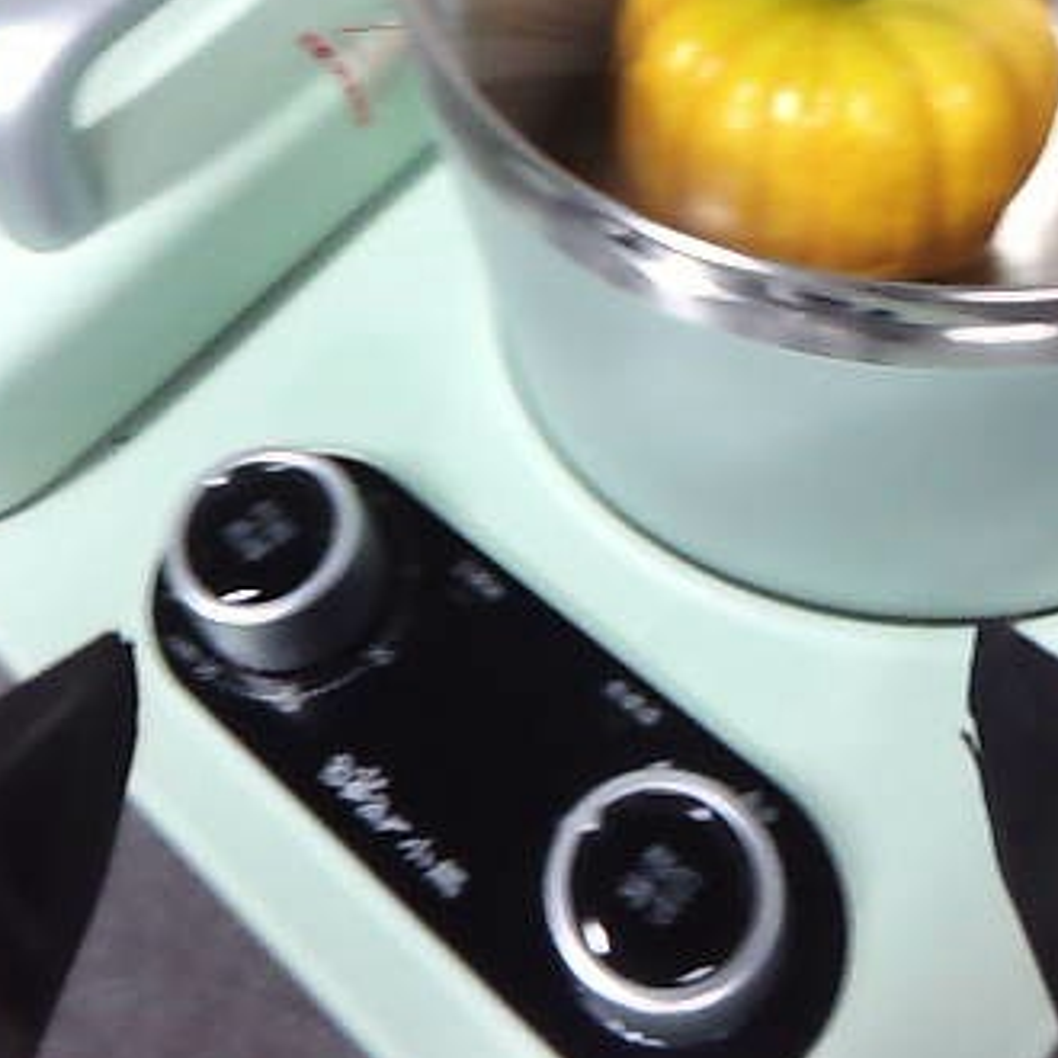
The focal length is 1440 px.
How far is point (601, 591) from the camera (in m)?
0.25
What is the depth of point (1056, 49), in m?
0.25
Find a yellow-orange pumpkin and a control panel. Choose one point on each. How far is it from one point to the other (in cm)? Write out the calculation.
Yellow-orange pumpkin: pixel (841, 72), depth ~ 24.2 cm
Control panel: pixel (492, 799), depth ~ 22.8 cm
Offset across the image ~ 13.1 cm
Depth offset = 24.2 - 22.8 = 1.4 cm
Straight-line distance = sqrt(offset across the image**2 + depth offset**2) = sqrt(13.1**2 + 1.4**2) = 13.2 cm
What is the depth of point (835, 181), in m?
0.24
